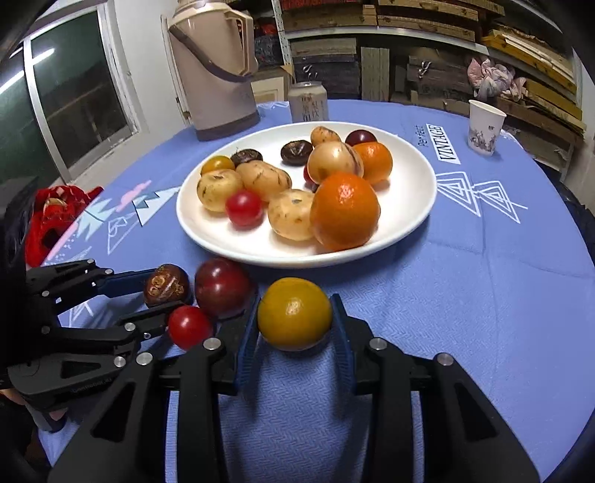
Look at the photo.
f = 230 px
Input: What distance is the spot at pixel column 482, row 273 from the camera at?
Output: I'd say 13.6 centimeters.
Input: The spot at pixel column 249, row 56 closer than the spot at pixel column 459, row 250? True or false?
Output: false
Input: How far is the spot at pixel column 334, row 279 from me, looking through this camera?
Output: Estimated at 16.0 centimeters.
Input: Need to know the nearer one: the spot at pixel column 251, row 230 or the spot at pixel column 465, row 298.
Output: I'd say the spot at pixel column 465, row 298.
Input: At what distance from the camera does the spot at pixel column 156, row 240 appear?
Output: About 22.5 centimeters from the camera.
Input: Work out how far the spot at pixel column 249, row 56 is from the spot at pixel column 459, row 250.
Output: That's roughly 49.2 centimeters.
